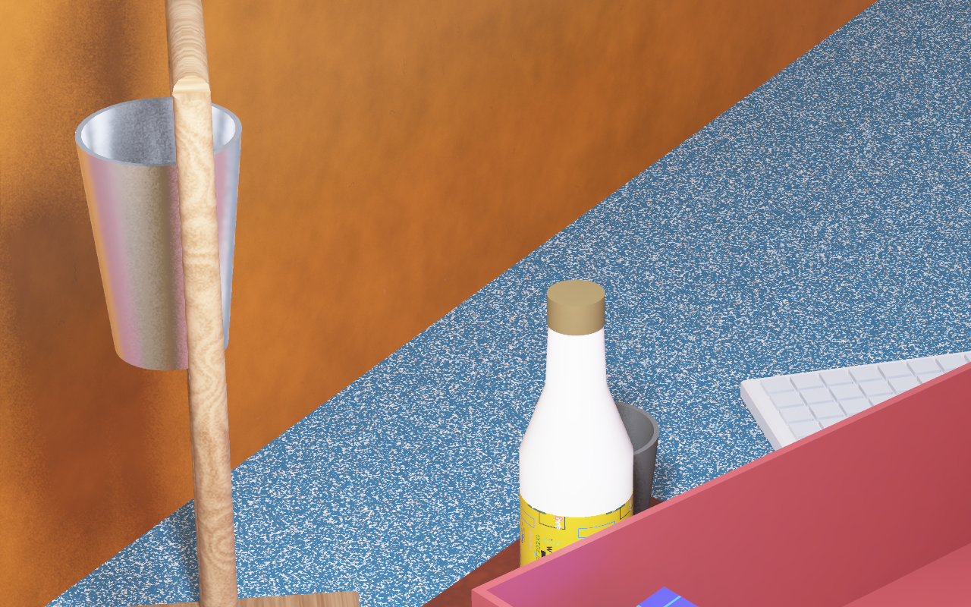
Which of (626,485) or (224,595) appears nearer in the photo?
(224,595)

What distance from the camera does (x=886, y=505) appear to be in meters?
1.971

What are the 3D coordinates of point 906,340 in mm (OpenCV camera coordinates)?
(269, 23, 2263)

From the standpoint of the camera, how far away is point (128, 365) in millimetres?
2213

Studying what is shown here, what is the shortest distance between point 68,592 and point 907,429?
481 millimetres

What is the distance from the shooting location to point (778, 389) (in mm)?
2172

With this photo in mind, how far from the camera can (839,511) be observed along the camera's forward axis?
1.945 meters

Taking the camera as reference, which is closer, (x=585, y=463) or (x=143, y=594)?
(x=585, y=463)

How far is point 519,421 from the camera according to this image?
2.176 m

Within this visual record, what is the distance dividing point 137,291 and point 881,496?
0.493 meters

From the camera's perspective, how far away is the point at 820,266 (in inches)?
92.79

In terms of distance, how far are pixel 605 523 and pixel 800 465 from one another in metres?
0.122

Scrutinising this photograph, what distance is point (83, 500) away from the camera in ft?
7.239

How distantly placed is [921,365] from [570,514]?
0.421m

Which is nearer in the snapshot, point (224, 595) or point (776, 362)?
point (224, 595)

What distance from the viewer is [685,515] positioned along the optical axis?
1.860 m

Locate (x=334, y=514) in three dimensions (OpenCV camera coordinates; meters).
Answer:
(-0.089, 0.123, 2.081)
